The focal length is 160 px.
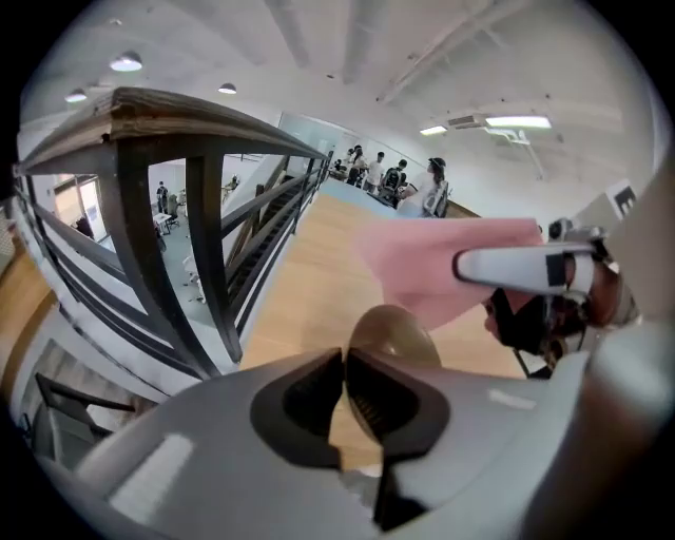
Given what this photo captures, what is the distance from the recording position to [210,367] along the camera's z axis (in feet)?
1.107

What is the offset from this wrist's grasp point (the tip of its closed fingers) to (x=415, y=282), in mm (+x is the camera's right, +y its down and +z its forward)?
(52, -43, 14)

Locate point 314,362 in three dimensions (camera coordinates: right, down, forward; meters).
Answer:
(-0.015, 0.052, 0.081)

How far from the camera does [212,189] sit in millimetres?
213

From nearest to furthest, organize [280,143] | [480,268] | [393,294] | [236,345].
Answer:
[480,268], [393,294], [280,143], [236,345]

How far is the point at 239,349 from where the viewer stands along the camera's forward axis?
1.952 feet

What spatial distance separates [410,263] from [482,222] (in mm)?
68

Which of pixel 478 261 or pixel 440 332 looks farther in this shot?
pixel 440 332

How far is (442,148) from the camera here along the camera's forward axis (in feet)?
13.020

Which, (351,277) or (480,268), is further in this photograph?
(351,277)

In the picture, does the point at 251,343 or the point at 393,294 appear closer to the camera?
the point at 393,294

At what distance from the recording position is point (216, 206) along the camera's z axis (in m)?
0.245

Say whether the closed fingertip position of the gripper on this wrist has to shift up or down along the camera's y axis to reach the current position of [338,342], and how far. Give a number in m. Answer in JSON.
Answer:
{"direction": "down", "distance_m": 0.063}

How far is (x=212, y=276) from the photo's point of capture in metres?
0.303

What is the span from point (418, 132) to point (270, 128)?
19.337 ft

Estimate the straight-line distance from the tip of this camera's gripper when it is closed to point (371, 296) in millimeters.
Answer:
254

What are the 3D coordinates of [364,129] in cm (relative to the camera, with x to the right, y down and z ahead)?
(69.8, -436.1, 396.8)

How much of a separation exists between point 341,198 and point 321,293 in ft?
3.086

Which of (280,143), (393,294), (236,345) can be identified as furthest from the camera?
(236,345)

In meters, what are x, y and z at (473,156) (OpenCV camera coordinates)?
(3.761, -3.235, 3.187)

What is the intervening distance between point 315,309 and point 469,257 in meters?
0.238

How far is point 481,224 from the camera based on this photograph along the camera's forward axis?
9.8cm

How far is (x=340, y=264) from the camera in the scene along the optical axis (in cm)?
41.5

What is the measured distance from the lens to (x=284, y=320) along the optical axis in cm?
23.3

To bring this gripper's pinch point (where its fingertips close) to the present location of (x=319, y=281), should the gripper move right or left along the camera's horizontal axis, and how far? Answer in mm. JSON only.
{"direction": "left", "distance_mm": 56}

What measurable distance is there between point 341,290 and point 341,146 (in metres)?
5.674
